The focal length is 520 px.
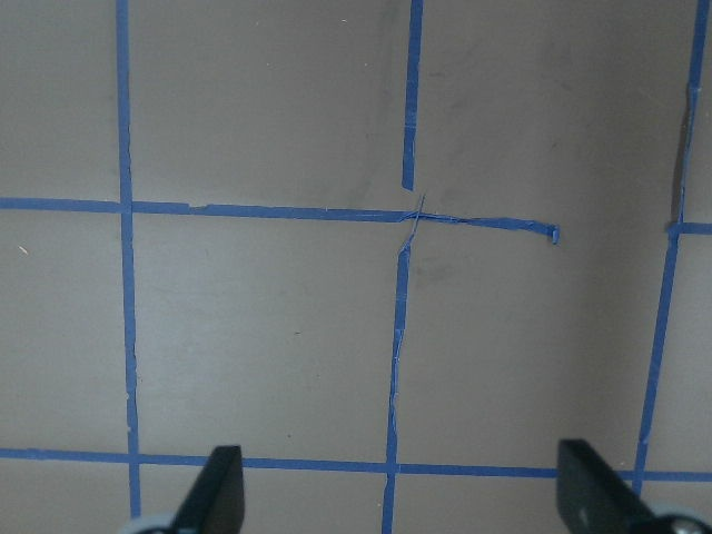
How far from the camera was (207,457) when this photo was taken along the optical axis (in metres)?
0.49

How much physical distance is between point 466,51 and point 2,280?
455mm

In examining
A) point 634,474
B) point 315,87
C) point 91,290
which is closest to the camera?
point 315,87

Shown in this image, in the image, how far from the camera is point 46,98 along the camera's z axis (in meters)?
0.44

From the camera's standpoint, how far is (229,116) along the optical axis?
43.9 centimetres

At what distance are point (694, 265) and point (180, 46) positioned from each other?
19.16 inches

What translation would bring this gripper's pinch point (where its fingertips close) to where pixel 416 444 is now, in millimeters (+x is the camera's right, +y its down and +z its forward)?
(44, 110, 332)

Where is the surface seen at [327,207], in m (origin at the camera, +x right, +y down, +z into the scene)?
(-0.026, -0.054, 0.453)

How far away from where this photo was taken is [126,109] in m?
0.44

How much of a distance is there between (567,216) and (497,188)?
0.221ft

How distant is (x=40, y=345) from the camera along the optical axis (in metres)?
0.47

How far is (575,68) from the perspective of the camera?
43.2cm

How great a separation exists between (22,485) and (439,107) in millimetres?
531

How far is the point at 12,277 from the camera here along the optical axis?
0.46 metres

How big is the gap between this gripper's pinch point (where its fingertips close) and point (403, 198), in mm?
316

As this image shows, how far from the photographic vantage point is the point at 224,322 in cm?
47.1

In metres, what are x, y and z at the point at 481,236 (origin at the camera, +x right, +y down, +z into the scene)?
(0.110, -0.029, 0.457)

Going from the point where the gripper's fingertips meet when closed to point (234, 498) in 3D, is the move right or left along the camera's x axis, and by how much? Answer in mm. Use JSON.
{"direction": "left", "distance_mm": 45}

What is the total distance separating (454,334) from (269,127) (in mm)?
246

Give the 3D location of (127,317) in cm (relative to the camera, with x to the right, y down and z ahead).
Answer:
(-21.0, 4.4, 47.0)

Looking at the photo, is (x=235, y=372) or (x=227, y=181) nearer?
(x=227, y=181)

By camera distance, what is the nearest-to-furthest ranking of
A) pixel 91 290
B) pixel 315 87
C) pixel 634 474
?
pixel 315 87 → pixel 91 290 → pixel 634 474

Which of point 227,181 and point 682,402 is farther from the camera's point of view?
point 682,402

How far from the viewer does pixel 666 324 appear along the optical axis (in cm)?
47.2

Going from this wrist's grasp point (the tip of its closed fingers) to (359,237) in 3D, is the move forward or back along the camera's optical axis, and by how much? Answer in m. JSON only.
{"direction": "forward", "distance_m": 0.297}

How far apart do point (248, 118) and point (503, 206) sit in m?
0.23
